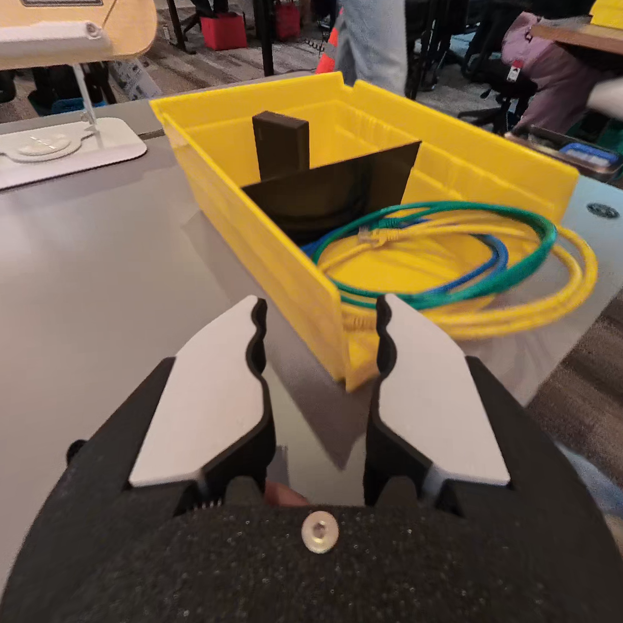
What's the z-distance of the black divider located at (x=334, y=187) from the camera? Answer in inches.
The depth at the black divider located at (x=334, y=187) is 10.9 in.

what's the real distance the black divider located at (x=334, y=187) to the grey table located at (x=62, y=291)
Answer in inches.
Going straight from the black divider located at (x=334, y=187) to the grey table located at (x=62, y=291) covers 10.0 in.

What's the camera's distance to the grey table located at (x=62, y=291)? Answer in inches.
From where the picture was taken, the grey table located at (x=62, y=291) is about 10.8 in away.

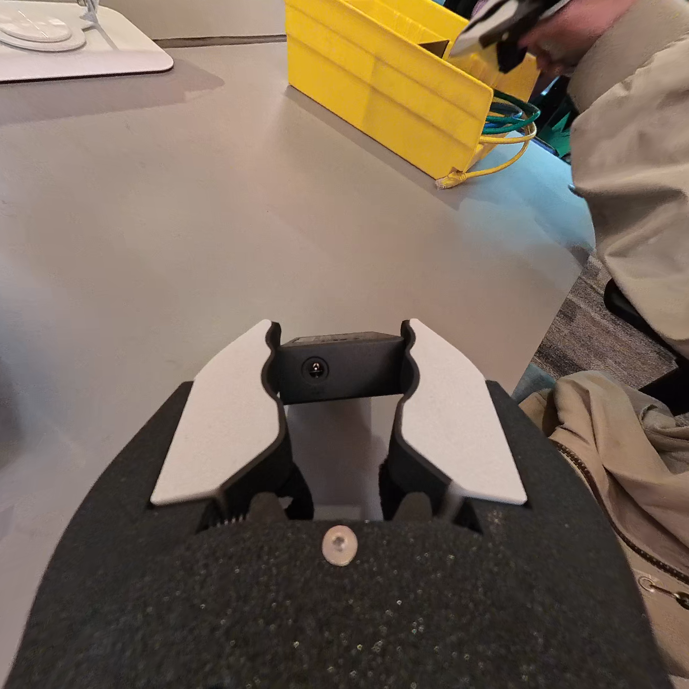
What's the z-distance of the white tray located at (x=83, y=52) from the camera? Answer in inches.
The depth at the white tray located at (x=83, y=52) is 12.6 in.

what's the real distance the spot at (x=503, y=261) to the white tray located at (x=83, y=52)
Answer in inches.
Going straight from the spot at (x=503, y=261) to the white tray located at (x=83, y=52) covers 20.5 in.

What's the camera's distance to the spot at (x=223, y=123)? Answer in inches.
From where the picture was taken, the spot at (x=223, y=123) is about 12.8 in away.

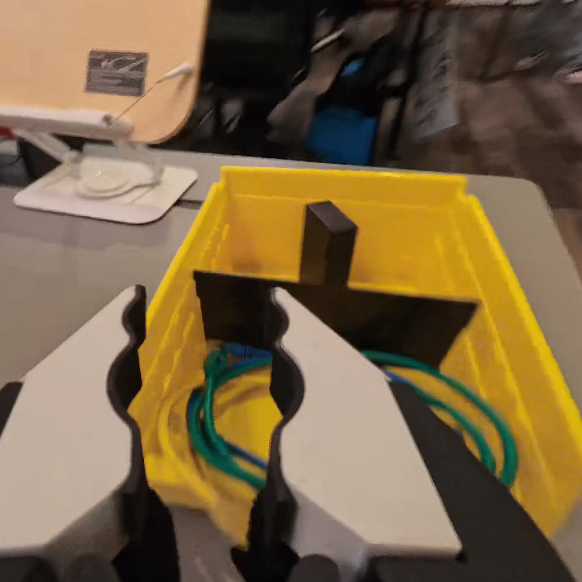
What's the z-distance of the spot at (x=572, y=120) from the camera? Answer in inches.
The depth at the spot at (x=572, y=120) is 116.6 in.

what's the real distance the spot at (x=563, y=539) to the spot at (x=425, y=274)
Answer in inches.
Going straight from the spot at (x=563, y=539) to the spot at (x=425, y=274) covers 9.2 in.

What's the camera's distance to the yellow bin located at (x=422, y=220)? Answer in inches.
From where the picture was taken, the yellow bin located at (x=422, y=220) is about 16.8 in away.

